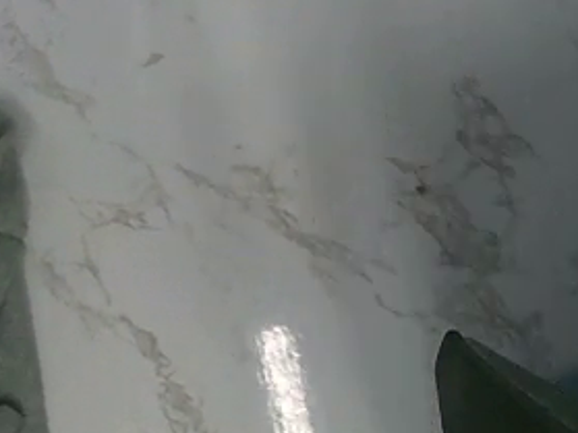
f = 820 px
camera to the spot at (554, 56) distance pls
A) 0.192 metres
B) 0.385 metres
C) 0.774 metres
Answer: B
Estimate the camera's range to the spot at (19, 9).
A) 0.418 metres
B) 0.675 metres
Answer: A
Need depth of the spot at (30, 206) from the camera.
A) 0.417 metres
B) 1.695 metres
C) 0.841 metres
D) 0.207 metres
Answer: A
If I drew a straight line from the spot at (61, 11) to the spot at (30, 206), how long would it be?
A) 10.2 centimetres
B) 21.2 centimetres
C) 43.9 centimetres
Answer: A
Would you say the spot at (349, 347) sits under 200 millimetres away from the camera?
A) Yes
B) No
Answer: B
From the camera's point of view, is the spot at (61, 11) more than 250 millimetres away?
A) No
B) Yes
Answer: B
